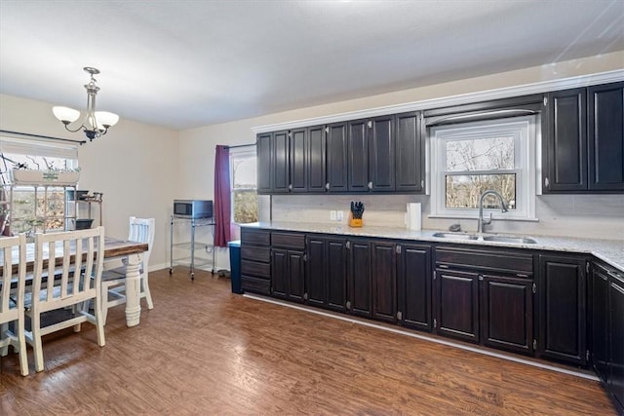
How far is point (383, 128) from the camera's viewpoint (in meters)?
3.39

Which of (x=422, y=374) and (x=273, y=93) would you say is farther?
(x=273, y=93)

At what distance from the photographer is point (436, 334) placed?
2848 millimetres

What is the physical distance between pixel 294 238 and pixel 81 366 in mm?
2186

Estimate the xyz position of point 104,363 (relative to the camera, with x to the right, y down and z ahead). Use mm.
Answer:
(-1625, 1224, 2461)

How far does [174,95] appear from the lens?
381 cm

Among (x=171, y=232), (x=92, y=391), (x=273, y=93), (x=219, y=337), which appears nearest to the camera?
(x=92, y=391)

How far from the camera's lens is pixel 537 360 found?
245 cm

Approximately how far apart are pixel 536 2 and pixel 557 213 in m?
1.81

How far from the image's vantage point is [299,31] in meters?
2.36

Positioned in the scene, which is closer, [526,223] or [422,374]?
[422,374]

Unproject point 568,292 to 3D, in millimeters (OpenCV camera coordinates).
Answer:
(1876, 619, 2291)

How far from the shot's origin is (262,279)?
393 cm

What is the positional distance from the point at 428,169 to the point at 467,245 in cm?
101

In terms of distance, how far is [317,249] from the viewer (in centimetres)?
350

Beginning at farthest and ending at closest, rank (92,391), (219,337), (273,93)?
(273,93) → (219,337) → (92,391)

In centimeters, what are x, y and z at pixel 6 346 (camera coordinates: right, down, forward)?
(-239, 108, 245)

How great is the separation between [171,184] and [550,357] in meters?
5.81

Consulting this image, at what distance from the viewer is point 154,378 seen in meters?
2.26

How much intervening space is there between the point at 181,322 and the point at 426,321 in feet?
8.01

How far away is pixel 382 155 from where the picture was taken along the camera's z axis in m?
3.41

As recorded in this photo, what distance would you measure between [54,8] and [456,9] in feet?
8.68

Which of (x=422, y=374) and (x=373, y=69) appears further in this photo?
(x=373, y=69)
